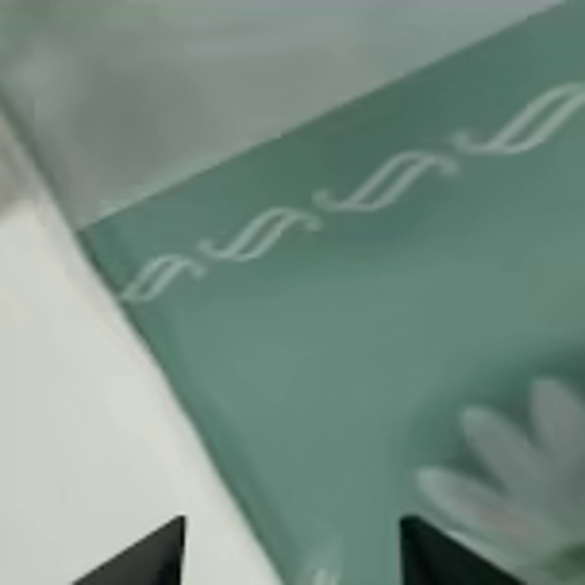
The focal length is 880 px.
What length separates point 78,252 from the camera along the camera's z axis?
0.882ft

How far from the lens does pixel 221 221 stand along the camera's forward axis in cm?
24.8

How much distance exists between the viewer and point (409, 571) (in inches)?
7.13

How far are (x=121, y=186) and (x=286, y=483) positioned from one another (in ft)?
0.34

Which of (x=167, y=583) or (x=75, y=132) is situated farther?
(x=75, y=132)

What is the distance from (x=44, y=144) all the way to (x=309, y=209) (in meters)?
0.08

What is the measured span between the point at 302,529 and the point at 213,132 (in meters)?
0.13

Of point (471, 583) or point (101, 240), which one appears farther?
point (101, 240)

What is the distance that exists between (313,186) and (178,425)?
9.2cm

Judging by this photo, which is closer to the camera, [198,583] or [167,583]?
[167,583]

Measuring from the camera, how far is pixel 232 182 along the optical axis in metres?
0.24

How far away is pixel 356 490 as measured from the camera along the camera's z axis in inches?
10.47

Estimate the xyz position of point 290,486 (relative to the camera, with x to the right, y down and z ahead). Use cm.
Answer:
(-0.1, 6.1, 27.4)

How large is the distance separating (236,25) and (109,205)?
6.6 cm

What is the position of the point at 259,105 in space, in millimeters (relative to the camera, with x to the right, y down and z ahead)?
(-8, -48, 232)

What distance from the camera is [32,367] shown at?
0.957 ft

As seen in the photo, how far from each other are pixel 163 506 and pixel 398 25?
0.17 meters

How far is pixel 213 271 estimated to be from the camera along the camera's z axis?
25.5 cm

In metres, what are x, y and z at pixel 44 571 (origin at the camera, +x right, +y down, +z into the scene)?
(-0.095, 0.107, 0.329)

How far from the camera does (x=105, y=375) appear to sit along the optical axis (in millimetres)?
282

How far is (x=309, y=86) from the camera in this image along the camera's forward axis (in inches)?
8.88
